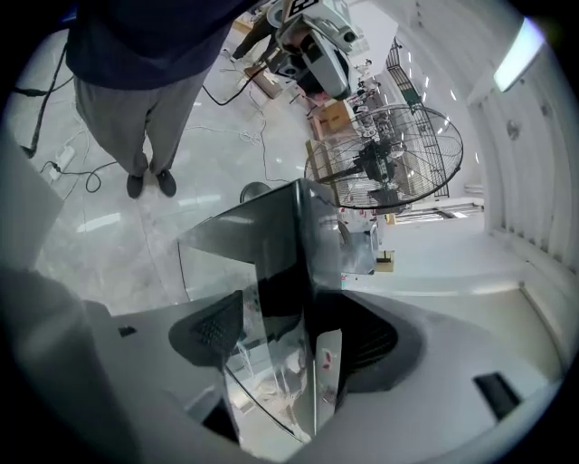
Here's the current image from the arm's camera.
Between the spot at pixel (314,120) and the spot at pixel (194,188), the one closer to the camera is the spot at pixel (194,188).
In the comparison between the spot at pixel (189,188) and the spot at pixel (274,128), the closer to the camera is the spot at pixel (189,188).
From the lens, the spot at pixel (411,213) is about 4.34 m away.
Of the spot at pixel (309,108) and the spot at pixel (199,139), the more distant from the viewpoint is the spot at pixel (309,108).
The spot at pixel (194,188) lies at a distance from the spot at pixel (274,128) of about 1.30 m.
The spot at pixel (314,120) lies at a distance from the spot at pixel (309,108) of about 0.46 m.
